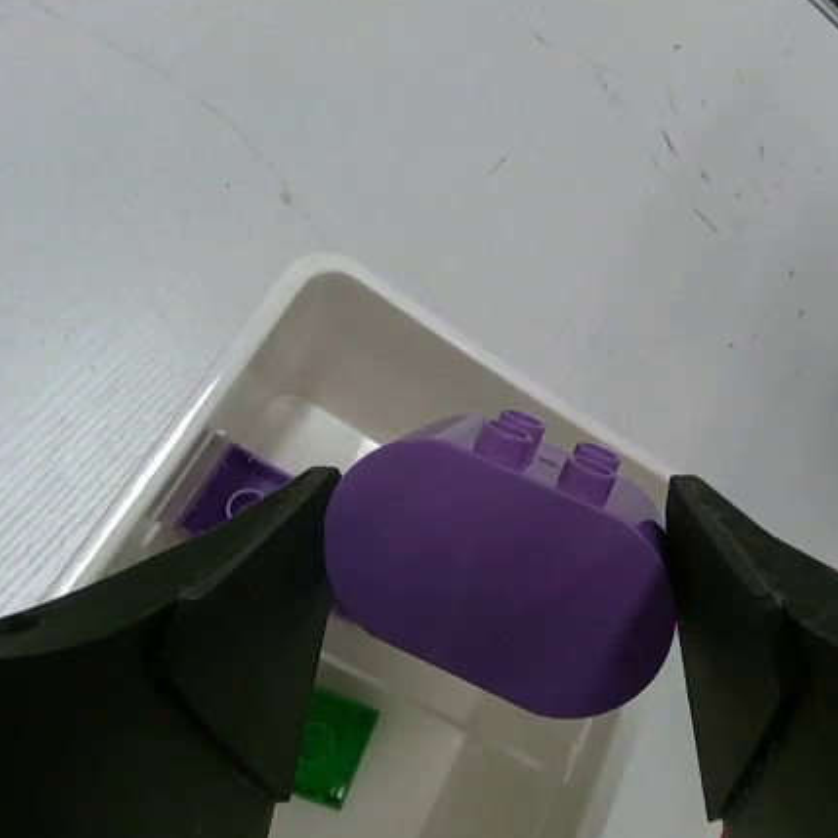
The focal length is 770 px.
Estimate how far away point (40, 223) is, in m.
0.26
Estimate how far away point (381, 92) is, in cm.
32.9
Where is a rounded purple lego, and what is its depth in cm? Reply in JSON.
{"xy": [499, 575], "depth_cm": 12.9}
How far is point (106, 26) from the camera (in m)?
0.29
